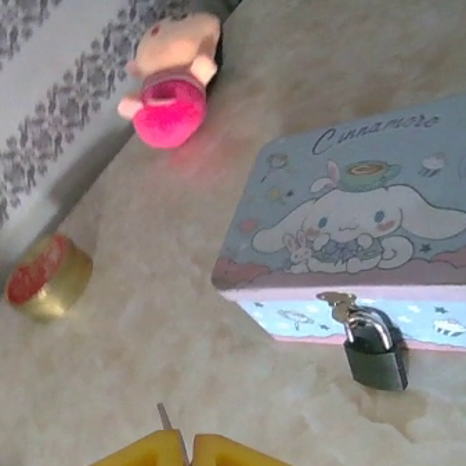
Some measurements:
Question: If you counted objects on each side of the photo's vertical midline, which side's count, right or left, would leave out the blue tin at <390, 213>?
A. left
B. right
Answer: A

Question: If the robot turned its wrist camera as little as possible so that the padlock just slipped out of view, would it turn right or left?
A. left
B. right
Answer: A

